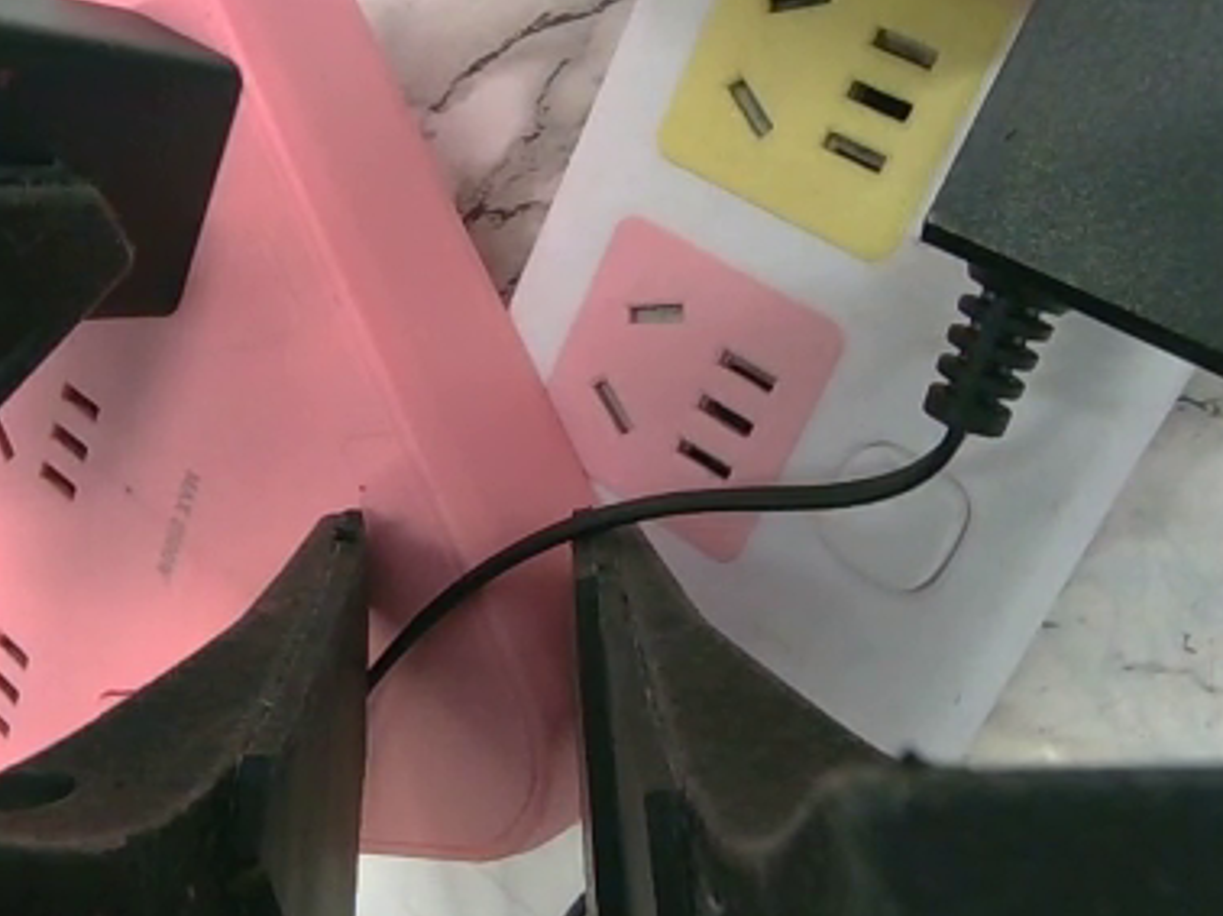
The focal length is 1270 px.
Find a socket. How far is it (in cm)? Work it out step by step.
Position in the image: (687, 383)
Edges: (575, 328), (798, 439)
Apparent size = √((798 − 575)² + (439 − 328)²) = 249 px
Actual size ≈ 3.2 cm
Depth = focal length × actual size ÷ apparent size = 1270 × 3.2 ÷ 249 = 16.3 cm
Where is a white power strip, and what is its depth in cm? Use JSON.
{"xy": [897, 610], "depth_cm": 15.5}
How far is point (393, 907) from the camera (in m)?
0.221
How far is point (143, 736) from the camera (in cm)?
8.5
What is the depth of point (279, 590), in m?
0.118
